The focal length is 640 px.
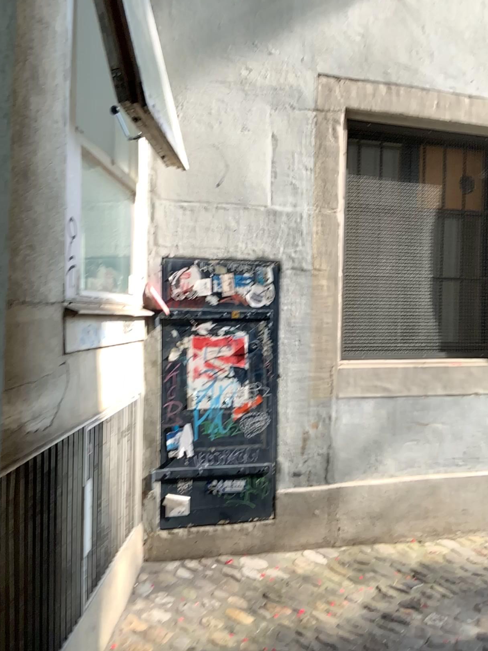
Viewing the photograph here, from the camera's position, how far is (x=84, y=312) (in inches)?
79.6

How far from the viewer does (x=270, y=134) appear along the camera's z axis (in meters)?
3.09

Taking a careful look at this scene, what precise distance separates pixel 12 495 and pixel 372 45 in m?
2.82

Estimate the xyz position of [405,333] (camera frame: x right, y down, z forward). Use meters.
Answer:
(0.88, 0.04, 3.52)

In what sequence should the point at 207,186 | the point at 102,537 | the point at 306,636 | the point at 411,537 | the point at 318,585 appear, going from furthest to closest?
the point at 411,537 > the point at 207,186 > the point at 318,585 > the point at 306,636 > the point at 102,537

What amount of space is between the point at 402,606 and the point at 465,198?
2258mm

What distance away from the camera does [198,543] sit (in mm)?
3004

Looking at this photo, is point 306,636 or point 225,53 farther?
point 225,53

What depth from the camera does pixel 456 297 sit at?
3.59 m

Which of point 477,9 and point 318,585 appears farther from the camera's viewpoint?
point 477,9

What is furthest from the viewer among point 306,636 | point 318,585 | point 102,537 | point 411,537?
point 411,537

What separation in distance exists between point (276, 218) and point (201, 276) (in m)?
0.47

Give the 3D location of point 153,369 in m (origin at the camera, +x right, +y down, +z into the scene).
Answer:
(-0.42, 0.20, 2.96)

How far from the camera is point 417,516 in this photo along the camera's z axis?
3.41 metres

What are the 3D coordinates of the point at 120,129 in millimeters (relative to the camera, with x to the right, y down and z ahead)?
(-564, -897, 2927)

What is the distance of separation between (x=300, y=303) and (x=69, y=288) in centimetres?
151

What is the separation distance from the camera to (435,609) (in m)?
2.66

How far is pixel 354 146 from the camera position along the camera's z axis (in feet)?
11.0

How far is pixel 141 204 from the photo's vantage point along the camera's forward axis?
9.41 ft

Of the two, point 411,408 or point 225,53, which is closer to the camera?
point 225,53

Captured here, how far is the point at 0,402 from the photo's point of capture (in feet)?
4.36

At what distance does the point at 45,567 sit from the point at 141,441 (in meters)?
1.23

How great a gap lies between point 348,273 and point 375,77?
100 cm
